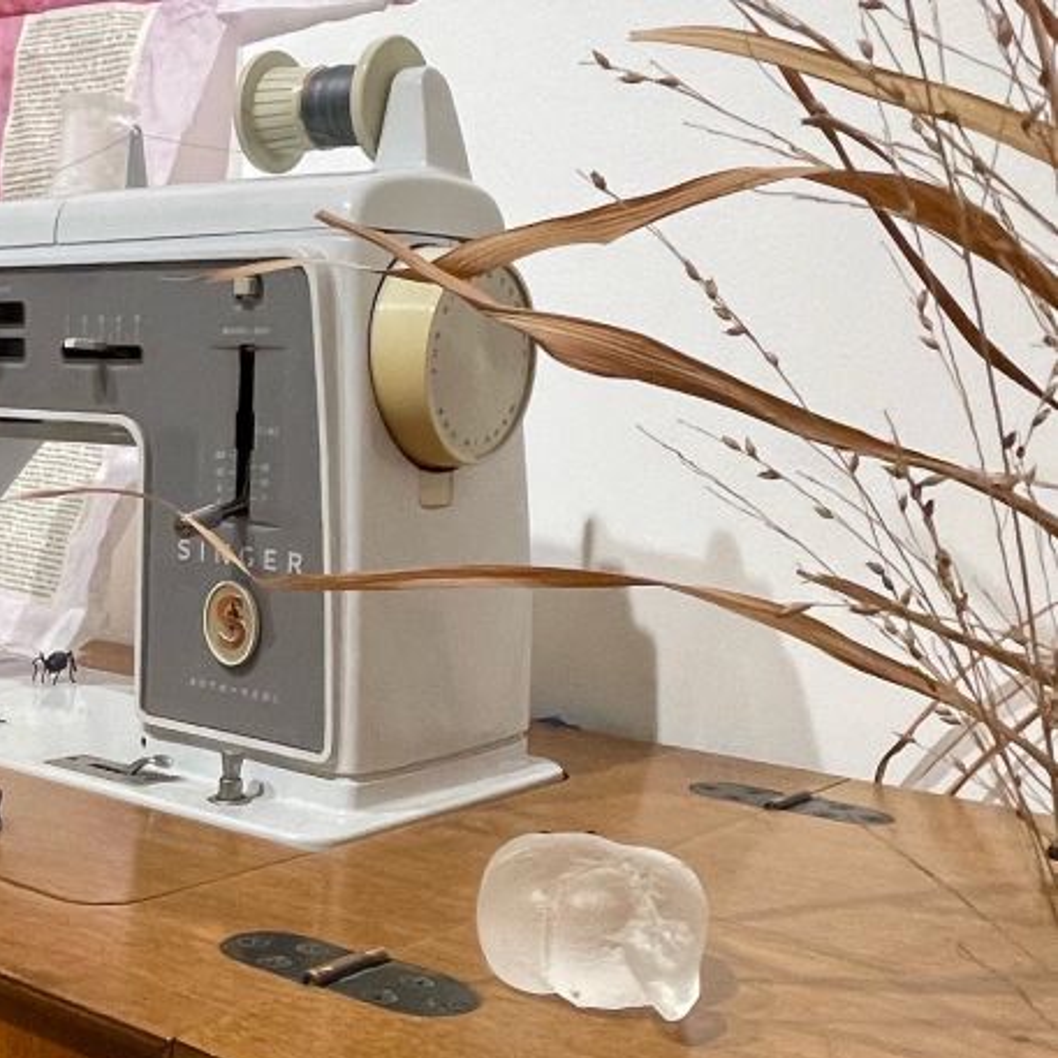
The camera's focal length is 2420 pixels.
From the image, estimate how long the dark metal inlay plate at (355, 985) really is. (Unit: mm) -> Estimated 92 mm.
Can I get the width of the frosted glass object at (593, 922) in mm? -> About 76 mm.
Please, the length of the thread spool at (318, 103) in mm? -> close to 87 mm
